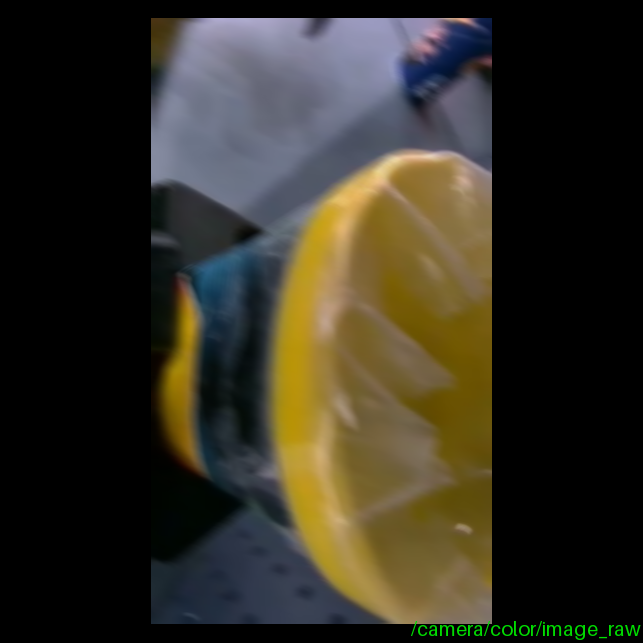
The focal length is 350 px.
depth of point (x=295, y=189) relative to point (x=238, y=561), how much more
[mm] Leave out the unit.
115
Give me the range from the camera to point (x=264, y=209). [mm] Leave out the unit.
303
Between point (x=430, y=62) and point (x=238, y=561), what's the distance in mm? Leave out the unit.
513
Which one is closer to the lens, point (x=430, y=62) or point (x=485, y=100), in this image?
point (x=430, y=62)
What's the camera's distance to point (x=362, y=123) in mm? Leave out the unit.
392
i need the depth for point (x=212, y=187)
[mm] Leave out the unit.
276
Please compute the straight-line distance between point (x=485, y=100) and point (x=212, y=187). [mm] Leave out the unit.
547
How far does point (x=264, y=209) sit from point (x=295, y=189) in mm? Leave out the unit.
43
